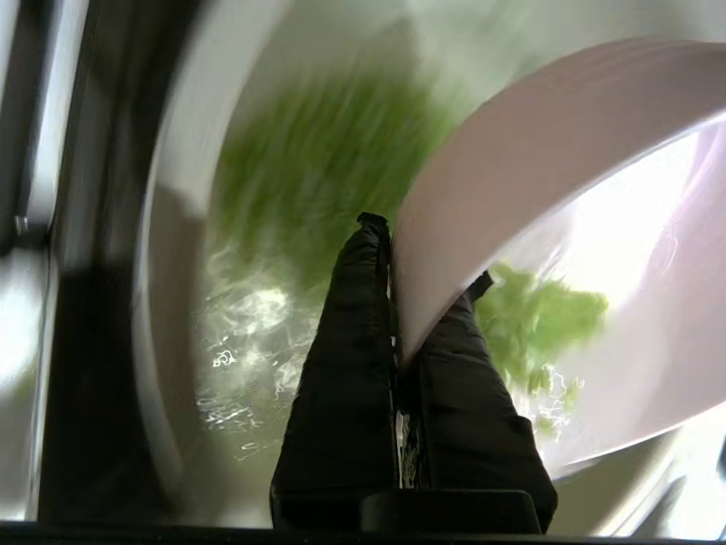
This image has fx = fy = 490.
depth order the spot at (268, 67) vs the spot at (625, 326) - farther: the spot at (268, 67)
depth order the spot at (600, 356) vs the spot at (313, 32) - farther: the spot at (313, 32)
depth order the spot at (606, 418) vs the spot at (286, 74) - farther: the spot at (286, 74)
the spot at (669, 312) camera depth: 174 mm
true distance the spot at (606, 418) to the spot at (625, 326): 34 mm
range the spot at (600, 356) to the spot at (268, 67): 191 mm
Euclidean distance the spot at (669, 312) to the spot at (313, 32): 193 mm
